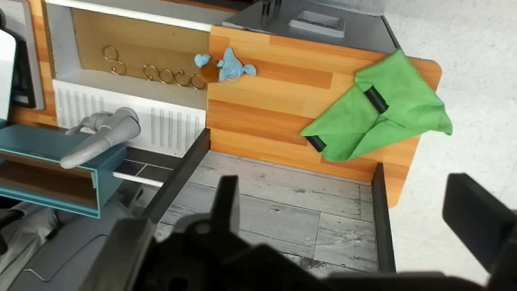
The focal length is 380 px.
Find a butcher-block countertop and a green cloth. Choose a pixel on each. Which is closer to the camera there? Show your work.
Butcher-block countertop: at (271, 102), depth ≈ 70.6 cm
Green cloth: at (400, 108), depth ≈ 62.5 cm
Compare the depths: 62.5 < 70.6
Closer to the camera: green cloth
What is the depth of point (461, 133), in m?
1.245
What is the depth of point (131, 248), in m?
0.102
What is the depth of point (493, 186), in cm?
130.5
